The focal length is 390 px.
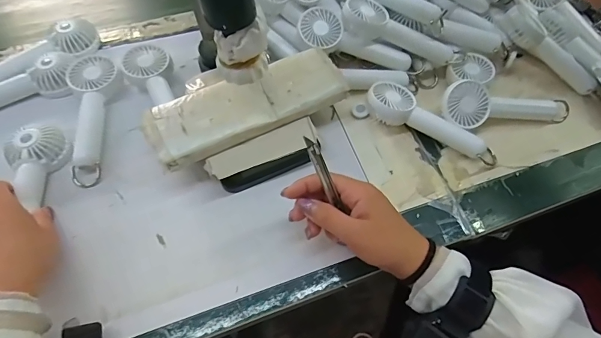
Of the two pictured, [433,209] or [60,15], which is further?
[60,15]

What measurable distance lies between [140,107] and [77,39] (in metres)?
0.134

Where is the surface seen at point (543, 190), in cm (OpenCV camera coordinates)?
(28.1, 2.4, 42.7)

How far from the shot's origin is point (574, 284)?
2.039 ft

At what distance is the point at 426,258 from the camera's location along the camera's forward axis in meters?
0.338

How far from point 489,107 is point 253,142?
27.8cm

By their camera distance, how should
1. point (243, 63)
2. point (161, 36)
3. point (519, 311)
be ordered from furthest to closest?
point (161, 36) → point (243, 63) → point (519, 311)

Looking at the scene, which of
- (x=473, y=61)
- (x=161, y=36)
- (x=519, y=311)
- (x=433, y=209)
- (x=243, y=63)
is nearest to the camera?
(x=519, y=311)

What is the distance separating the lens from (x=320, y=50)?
1.535ft

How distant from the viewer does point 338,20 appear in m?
0.488

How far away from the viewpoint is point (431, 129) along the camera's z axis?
1.468 ft

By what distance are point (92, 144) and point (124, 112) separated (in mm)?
55

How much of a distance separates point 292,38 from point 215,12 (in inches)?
8.80

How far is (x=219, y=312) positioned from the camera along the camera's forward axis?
1.243 ft

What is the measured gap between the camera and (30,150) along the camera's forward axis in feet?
1.452

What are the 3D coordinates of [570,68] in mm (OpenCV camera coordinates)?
(352, -131, 476)

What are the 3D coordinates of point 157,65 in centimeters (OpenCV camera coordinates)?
(-17.2, -12.7, 50.1)

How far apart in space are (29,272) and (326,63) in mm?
339

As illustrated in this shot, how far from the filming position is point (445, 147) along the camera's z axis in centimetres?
44.8

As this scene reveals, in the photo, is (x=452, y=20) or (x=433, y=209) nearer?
(x=433, y=209)

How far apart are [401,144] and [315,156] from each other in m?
0.161

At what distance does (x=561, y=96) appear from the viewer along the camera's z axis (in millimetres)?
484

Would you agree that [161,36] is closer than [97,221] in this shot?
No
